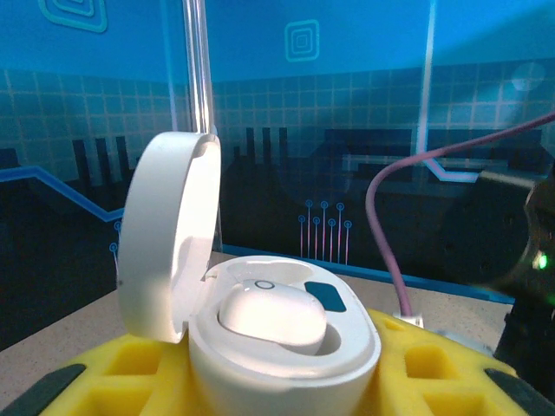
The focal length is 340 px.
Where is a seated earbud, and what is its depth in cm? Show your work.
Pixel: (263, 309)
Edge pixels: (225, 297), (325, 329)
Apparent span = √((325 − 225)² + (329 − 297)²) = 105 px
Real span ≈ 2.2 cm
Depth = focal length × real span ÷ apparent span = 340 × 2.2 ÷ 105 = 7.1 cm
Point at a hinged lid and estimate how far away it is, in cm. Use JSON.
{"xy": [168, 224], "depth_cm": 5.3}
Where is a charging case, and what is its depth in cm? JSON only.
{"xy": [245, 374], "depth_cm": 5.3}
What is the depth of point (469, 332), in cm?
50.6
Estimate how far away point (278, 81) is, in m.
0.730
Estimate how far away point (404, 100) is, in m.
0.632
